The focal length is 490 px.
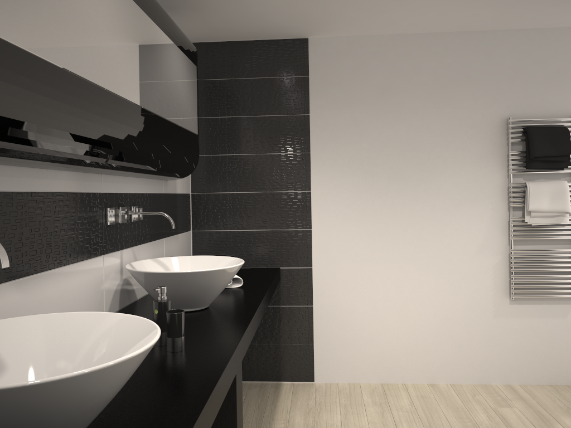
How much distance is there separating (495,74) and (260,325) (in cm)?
248

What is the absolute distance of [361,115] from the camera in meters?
3.59

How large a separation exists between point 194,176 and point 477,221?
2.08m

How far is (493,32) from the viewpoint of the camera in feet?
11.5

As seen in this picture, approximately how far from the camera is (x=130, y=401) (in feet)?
4.22

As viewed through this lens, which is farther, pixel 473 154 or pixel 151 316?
pixel 473 154

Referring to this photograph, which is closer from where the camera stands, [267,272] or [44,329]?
[44,329]

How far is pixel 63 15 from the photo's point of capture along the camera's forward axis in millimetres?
1363

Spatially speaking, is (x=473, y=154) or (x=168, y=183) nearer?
(x=168, y=183)

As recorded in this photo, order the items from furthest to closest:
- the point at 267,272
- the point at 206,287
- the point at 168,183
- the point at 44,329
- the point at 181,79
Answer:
the point at 267,272, the point at 168,183, the point at 181,79, the point at 206,287, the point at 44,329

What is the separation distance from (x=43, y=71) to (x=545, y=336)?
3.57m

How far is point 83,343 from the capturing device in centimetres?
131

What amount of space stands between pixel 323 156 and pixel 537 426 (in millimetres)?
2153

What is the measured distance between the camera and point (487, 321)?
3.53 m

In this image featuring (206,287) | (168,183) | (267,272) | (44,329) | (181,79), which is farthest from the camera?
(267,272)

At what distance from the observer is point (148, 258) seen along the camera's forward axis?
2.76m

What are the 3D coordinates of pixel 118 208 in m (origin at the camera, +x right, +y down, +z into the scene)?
(-0.80, 0.05, 2.36)

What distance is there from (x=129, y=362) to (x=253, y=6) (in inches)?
98.8

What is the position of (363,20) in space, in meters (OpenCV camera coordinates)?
(0.52, -1.18, 3.28)

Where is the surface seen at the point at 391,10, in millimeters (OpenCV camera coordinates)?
(666, -1178, 3114)

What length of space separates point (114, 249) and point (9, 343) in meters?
1.04

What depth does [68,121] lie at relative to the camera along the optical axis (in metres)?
1.44

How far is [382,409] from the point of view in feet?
10.3
